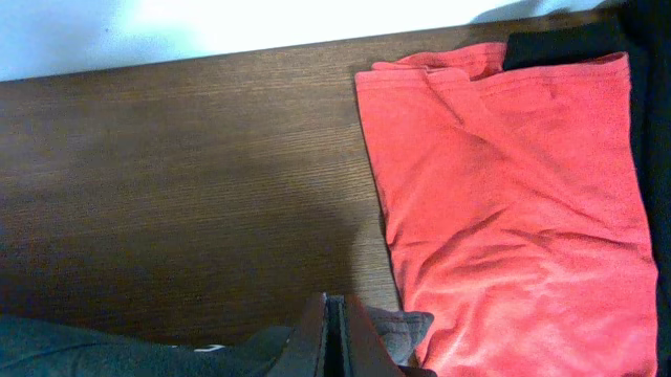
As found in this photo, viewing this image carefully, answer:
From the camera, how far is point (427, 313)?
0.849 ft

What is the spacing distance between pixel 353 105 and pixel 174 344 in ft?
0.839

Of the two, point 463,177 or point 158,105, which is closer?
point 463,177

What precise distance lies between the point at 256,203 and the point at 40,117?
0.702ft

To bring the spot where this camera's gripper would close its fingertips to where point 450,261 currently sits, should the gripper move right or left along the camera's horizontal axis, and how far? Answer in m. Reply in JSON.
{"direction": "right", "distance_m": 0.096}

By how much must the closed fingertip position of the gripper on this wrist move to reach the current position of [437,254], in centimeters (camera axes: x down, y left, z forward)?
(2.0, -8.6, 18.3)

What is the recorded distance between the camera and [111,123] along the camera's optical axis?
304 millimetres

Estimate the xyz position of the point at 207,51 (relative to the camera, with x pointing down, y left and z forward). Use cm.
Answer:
(-12.2, 11.3, 30.5)

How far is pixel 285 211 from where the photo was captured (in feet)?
0.963

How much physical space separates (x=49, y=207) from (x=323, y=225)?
0.242 meters

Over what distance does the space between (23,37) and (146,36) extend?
86 millimetres

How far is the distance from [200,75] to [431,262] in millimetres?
260

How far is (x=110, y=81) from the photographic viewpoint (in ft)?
1.013

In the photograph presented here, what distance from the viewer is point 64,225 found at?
0.967 feet

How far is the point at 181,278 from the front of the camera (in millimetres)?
289

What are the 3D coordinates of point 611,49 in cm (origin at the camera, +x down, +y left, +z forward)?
(-10.3, -20.7, 25.0)

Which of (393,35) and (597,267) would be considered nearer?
(597,267)

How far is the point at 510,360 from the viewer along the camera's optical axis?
0.865 feet

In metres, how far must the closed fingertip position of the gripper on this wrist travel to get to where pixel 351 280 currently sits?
0.197

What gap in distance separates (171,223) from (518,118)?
305 millimetres

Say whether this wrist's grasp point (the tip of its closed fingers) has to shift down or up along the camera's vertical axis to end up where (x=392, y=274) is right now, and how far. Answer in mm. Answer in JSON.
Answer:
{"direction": "down", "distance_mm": 39}

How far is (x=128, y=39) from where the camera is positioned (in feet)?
0.898

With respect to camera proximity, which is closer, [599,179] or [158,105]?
[599,179]

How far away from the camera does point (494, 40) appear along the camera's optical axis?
12.11 inches

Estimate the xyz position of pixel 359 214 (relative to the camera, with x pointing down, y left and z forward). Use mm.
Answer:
(23, -23, 292)
